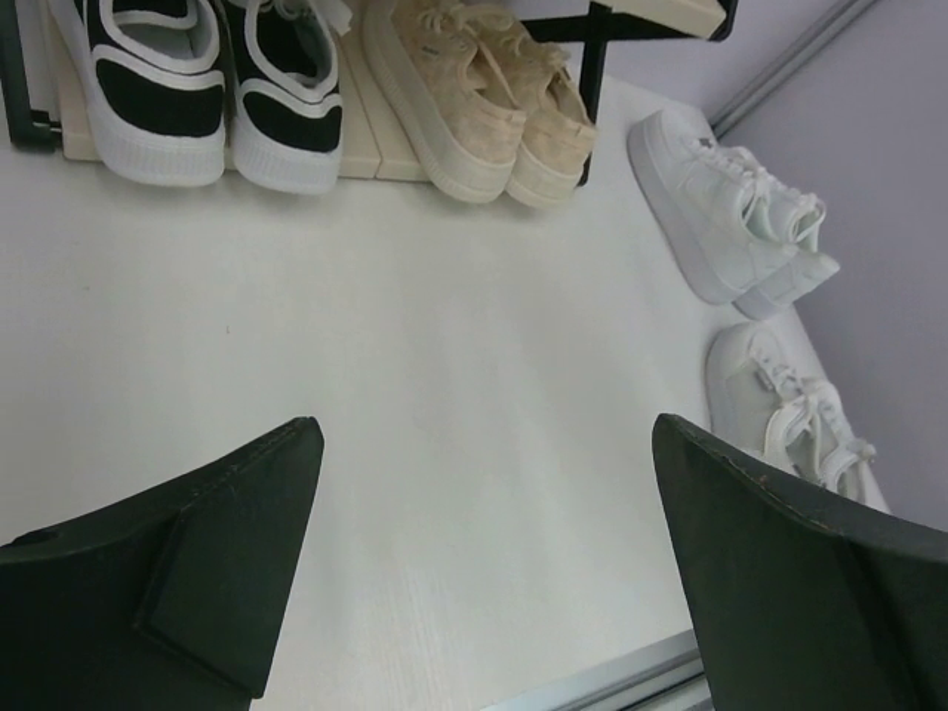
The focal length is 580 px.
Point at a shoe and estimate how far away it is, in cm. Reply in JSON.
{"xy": [439, 77], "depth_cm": 48.3}
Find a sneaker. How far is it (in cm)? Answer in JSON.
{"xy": [702, 193], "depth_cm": 68.3}
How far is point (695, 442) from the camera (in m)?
0.12
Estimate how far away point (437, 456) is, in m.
0.44
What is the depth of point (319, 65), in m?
0.42
